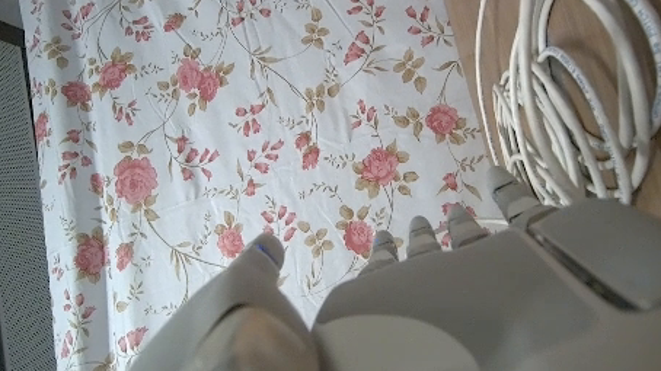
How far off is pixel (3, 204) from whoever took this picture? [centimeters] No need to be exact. Depth: 123 centimeters.
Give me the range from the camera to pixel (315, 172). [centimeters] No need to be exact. Pixel (315, 172) sits about 54 centimeters away.
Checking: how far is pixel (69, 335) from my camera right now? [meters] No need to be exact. It's roughly 0.63 meters from the lens.
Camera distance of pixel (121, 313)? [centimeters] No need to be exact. It's roughly 60 centimeters from the lens.
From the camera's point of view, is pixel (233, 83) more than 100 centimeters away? Nope
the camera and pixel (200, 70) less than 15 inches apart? Nope
